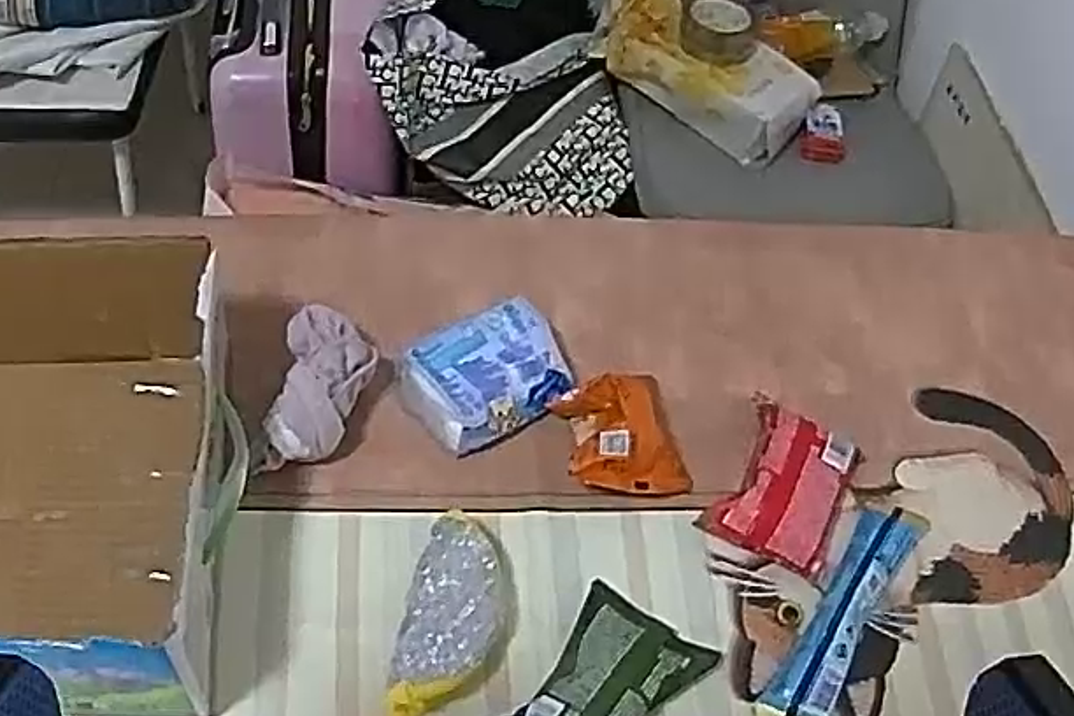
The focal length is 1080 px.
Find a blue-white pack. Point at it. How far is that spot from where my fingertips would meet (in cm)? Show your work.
Where the fingertips would meet: pixel (517, 649), depth: about 12.9 cm
Blue-white pack: pixel (486, 367), depth: about 66.4 cm
Ahead = object depth - fingertip depth = 66.4 - 12.9 = 53.5 cm
Right of the fingertips: about -1.4 cm
Down from the fingertips: about -2.6 cm
Distance = sqrt(ahead^2 + right^2 + down^2) = sqrt(53.5^2 + (-1.4)^2 + (-2.6)^2) = 53.6 cm
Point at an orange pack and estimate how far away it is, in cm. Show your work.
Pixel: (622, 437)
Edge pixels: (597, 377), (637, 497)
Span in pixels = sqrt((637 - 597)^2 + (497 - 377)^2) = 126 px
Actual span: about 7.7 cm
Depth = focal length * actual span / span in pixels = 1080 * 7.7 / 126 = 66.0 cm
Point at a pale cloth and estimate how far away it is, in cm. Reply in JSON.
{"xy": [316, 379], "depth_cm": 63.1}
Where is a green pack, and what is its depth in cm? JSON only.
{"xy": [590, 704], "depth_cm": 52.6}
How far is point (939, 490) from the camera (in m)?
0.67
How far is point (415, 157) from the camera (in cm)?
129.0
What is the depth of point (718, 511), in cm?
62.7
